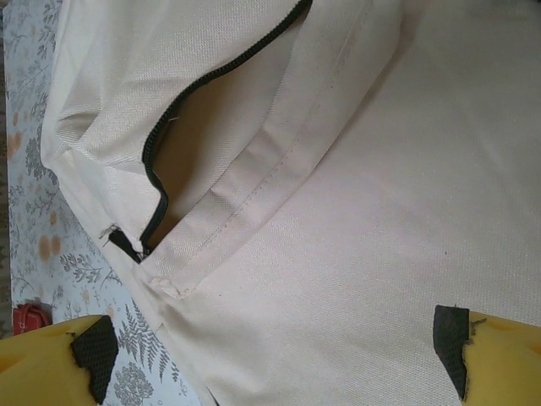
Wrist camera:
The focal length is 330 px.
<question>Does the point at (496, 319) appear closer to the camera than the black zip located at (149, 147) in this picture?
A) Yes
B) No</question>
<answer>A)</answer>
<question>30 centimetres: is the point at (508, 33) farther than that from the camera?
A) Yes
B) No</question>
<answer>B)</answer>
